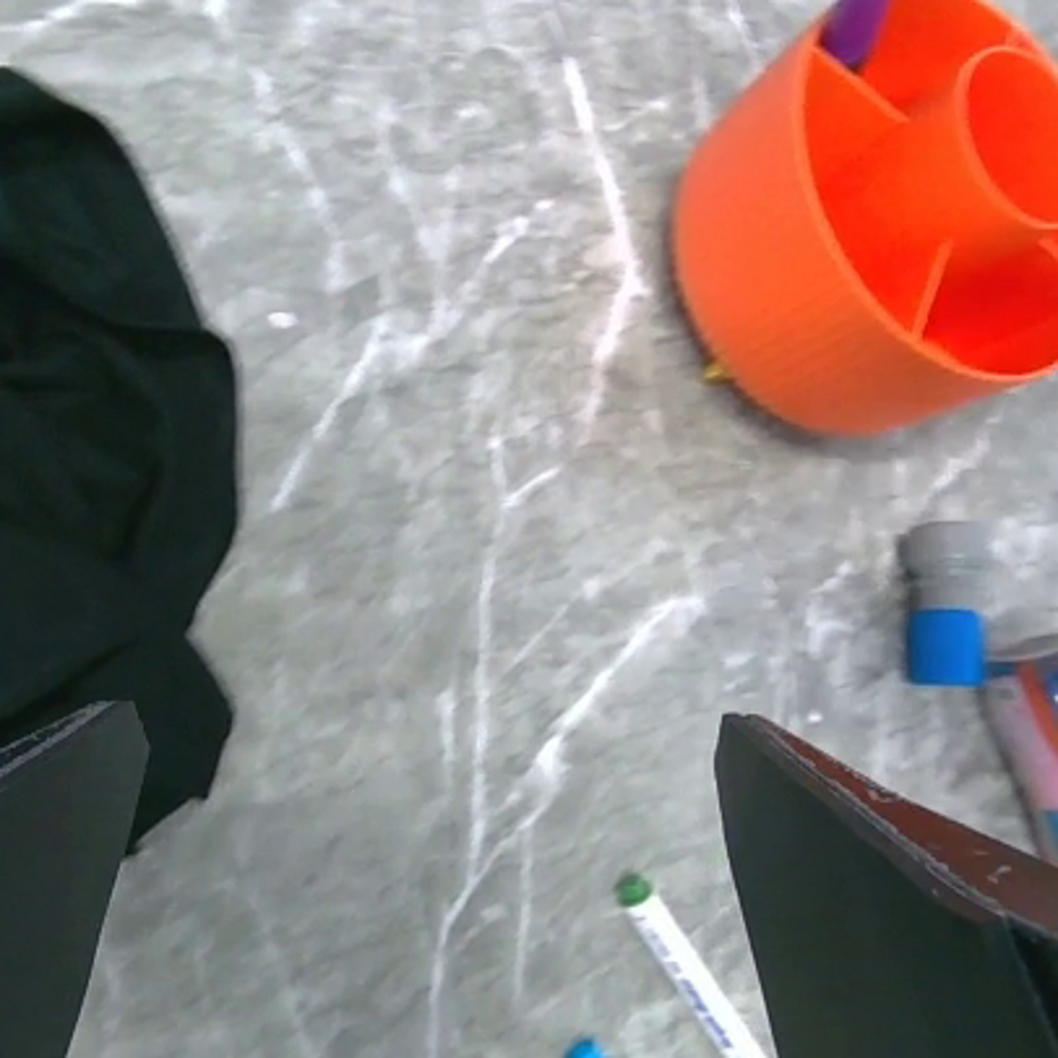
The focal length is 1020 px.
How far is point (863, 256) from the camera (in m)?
0.356
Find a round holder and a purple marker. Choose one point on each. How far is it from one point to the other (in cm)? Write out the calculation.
Round holder: pixel (895, 228), depth ≈ 34.3 cm
Purple marker: pixel (853, 19), depth ≈ 31.9 cm
Difference across the image ≈ 6.1 cm
Depth difference = 34.3 - 31.9 = 2.4 cm
Total distance = √(difference across the image² + depth difference²) = √(6.1² + 2.4²) = 6.6 cm
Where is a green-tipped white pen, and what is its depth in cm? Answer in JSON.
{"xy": [634, 892], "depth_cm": 36.2}
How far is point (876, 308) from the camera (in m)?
0.324
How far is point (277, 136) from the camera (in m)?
0.358
